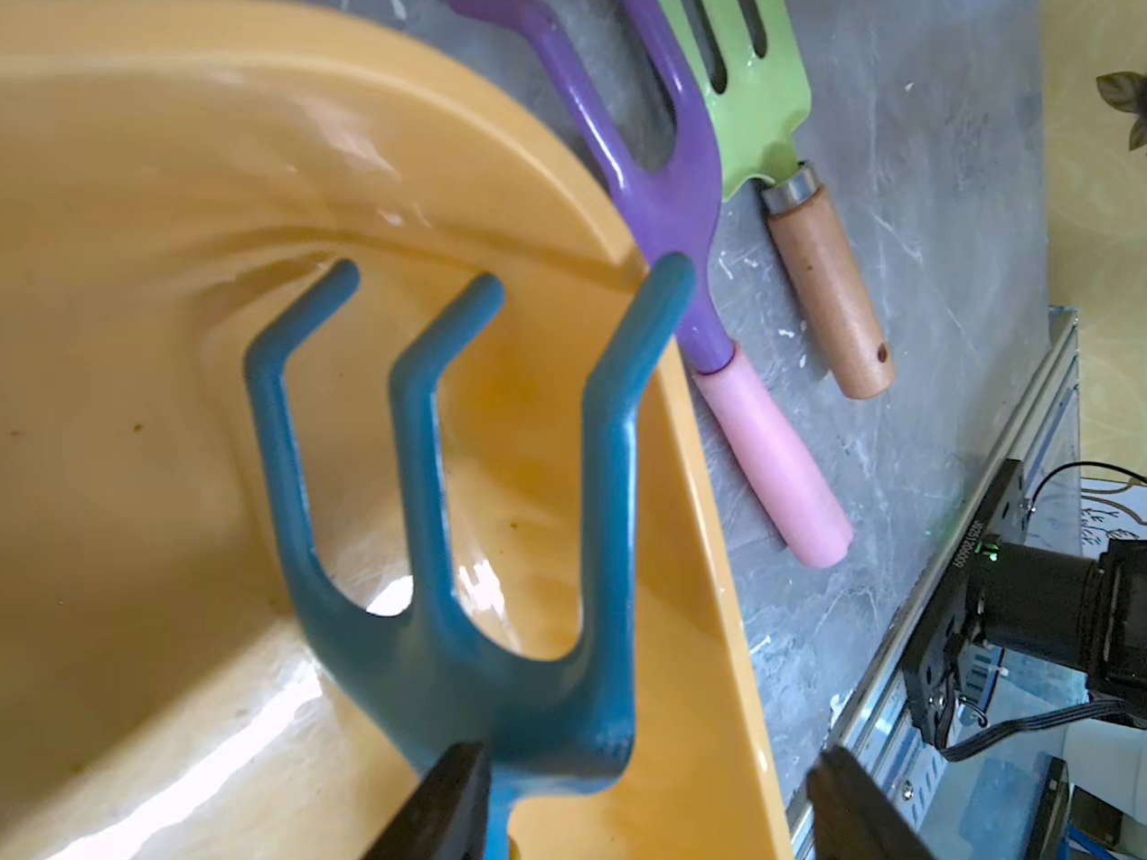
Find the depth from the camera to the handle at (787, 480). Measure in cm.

21.4

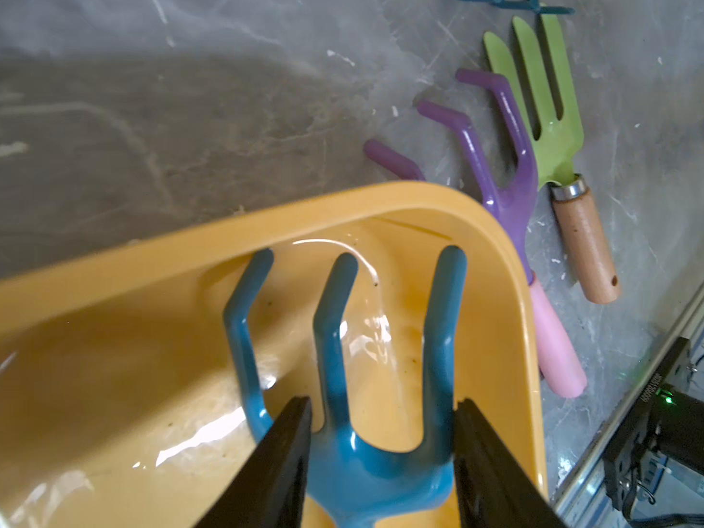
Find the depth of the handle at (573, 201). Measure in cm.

20.8

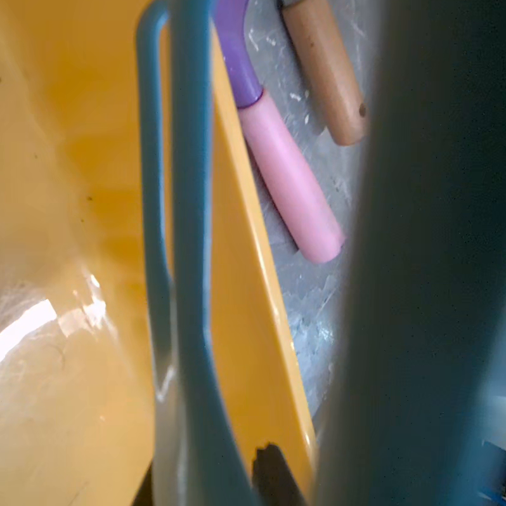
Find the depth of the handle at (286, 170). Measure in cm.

19.9

